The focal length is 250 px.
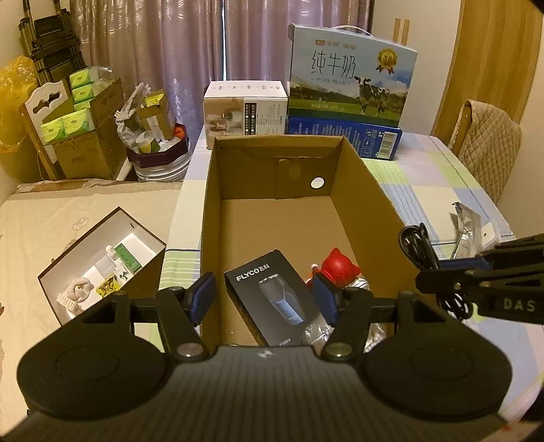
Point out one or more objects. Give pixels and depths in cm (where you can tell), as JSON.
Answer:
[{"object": "padded chair", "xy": [490, 149]}, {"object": "milk case", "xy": [350, 85], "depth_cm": 45.6}, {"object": "black FLYCO shaver box", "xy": [272, 296], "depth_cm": 27.5}, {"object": "white carton", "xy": [247, 108], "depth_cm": 50.3}, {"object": "red toy", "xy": [340, 265], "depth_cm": 31.4}, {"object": "open cardboard box", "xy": [369, 190], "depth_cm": 31.9}]

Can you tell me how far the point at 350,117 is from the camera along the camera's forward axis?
1.675 ft

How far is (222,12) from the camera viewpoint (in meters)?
1.049

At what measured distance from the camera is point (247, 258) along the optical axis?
1.204 ft

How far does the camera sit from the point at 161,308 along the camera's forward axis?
0.081 meters

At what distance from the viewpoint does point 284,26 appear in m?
1.155

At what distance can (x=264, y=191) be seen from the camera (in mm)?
446

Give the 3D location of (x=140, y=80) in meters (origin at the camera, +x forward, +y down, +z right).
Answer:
(1.314, -0.860, -0.800)

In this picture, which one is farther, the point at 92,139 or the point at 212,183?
the point at 92,139

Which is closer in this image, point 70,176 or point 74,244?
point 74,244

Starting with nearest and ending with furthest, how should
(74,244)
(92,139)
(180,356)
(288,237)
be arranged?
(180,356) → (288,237) → (74,244) → (92,139)

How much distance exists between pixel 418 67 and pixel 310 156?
786 millimetres

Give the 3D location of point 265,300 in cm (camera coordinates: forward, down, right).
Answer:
(27.2, 9.5, 0.0)

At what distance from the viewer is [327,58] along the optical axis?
1.371 feet

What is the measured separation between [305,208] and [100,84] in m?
1.185

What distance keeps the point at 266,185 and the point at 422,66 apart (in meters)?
0.834

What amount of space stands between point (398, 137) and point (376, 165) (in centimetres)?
9.1

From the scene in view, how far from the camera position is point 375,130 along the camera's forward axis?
52.4 centimetres
